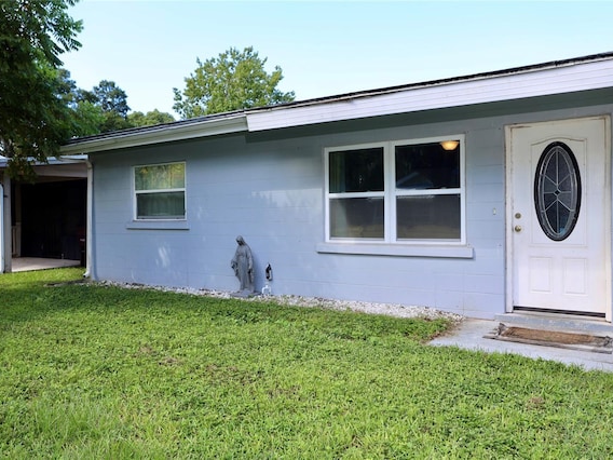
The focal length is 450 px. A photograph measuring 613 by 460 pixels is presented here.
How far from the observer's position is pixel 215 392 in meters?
2.91

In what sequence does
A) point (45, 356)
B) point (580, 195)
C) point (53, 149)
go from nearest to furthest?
point (45, 356) → point (580, 195) → point (53, 149)

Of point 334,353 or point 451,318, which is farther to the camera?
point 451,318

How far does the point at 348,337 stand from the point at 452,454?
2113mm

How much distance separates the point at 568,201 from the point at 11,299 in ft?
23.5

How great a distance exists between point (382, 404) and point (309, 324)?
2044 millimetres

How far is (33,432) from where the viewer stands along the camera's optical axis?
2.44m

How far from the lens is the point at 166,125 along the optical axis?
22.5 feet

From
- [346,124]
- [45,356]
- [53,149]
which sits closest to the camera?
[45,356]

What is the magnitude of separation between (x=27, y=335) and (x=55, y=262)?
8.04m

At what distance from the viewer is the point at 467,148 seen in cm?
508

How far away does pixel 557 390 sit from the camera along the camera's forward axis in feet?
9.42

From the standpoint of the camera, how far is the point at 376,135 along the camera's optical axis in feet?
18.5

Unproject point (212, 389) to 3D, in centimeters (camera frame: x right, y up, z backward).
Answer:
(-63, -106, -296)

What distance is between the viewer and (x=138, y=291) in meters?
6.96

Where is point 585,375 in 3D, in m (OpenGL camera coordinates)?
(1.96, -1.02, -3.13)

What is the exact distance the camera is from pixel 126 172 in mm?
7969

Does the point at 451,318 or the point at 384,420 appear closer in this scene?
the point at 384,420

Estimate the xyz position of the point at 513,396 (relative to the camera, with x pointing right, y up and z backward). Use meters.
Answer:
(1.29, -1.04, -2.79)

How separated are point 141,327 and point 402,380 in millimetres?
2806

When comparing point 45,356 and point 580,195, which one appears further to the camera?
point 580,195

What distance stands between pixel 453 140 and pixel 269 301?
3.12 metres

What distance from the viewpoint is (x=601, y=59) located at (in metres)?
3.83
